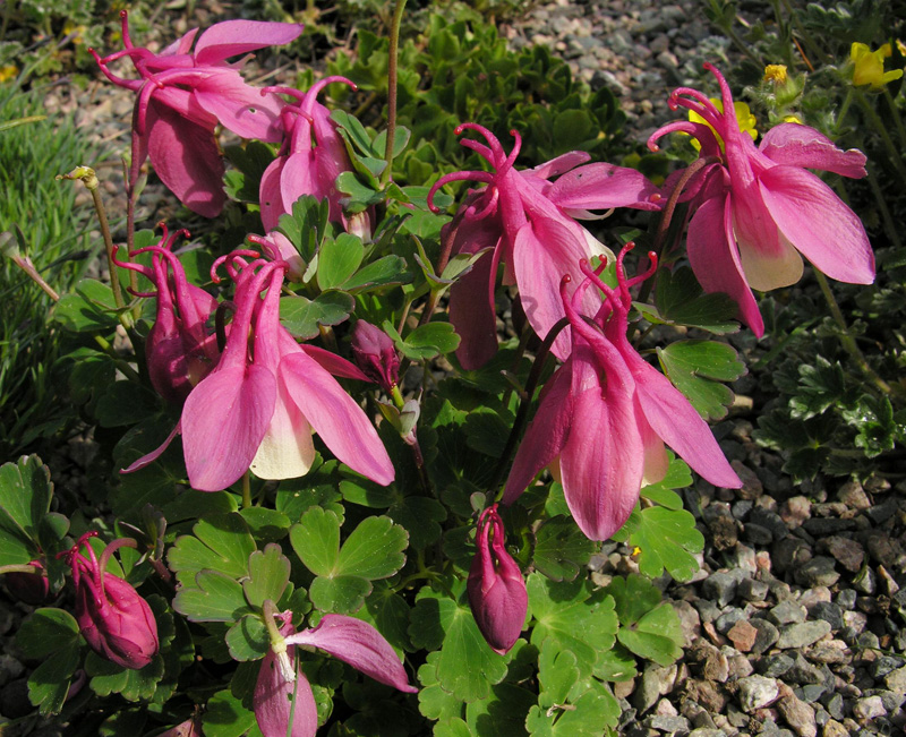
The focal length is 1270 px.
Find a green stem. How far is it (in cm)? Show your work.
Position in the image: (108, 238)
Endpoints: (84, 166), (128, 326)
Apparent size = √((128 - 84)² + (326 - 166)²) = 166 px
Physical size ≈ 2.8 cm
Depth = focal length · physical size / apparent size = 1270 · 2.8 / 166 = 21.4 cm
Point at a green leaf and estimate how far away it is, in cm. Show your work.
Position in the image: (347, 559)
Endpoints: (301, 560), (402, 554)
Apparent size = √((402 - 301)² + (560 - 554)²) = 101 px
Physical size ≈ 1.7 cm
Depth = focal length · physical size / apparent size = 1270 · 1.7 / 101 = 21.4 cm
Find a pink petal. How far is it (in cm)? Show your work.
Position in the image: (603, 463)
Endpoints: (599, 539), (608, 387)
Apparent size = √((608 - 599)² + (539 - 387)²) = 152 px
Physical size ≈ 2.2 cm
Depth = focal length · physical size / apparent size = 1270 · 2.2 / 152 = 18.4 cm
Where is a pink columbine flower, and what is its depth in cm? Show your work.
Position in the image: (612, 419)
Endpoints: (616, 528), (621, 254)
Apparent size = √((621 - 616)² + (528 - 254)²) = 274 px
Physical size ≈ 4.0 cm
Depth = focal length · physical size / apparent size = 1270 · 4.0 / 274 = 18.5 cm
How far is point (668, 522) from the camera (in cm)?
24.0
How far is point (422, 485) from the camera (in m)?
0.234
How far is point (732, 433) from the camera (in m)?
0.297
